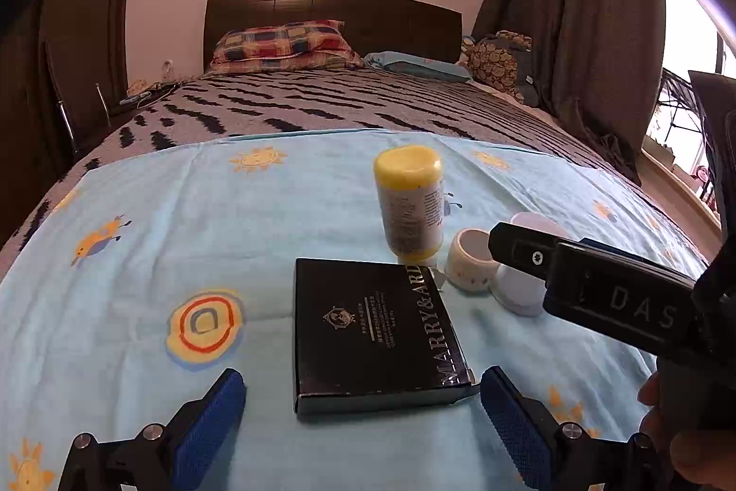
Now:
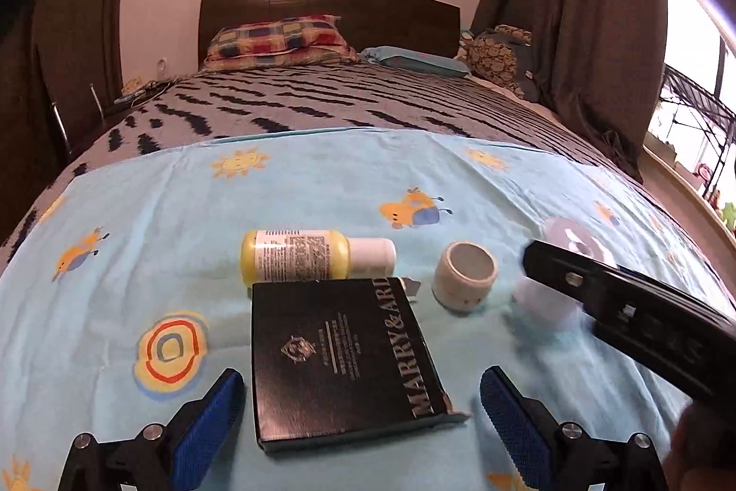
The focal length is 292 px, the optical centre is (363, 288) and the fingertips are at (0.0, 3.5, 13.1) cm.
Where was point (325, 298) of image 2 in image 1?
[363, 277]
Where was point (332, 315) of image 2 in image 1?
[370, 292]
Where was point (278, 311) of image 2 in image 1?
[320, 284]
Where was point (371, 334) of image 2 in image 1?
[404, 312]
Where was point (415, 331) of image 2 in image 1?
[443, 314]
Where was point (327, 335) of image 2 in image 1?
[365, 308]
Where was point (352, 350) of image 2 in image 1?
[388, 323]
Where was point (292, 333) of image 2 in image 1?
[334, 304]
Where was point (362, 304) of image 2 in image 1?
[396, 285]
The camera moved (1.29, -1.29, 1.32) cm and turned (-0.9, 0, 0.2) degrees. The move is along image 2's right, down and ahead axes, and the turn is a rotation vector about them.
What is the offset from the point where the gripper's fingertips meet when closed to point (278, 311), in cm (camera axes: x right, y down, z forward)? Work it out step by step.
Match in image 1: (320, 284)
Lens distortion: too large to triangulate
Depth by eye ≈ 11.7 cm
Right of the camera ≈ -3.6 cm
Down from the camera ≈ 1.0 cm
From the fingertips = (right, down, depth) - fingertips = (-3.6, 1.0, 11.7) - (0.0, 3.5, 13.1) = (-3.6, -2.5, -1.4) cm
Between the fingers? no
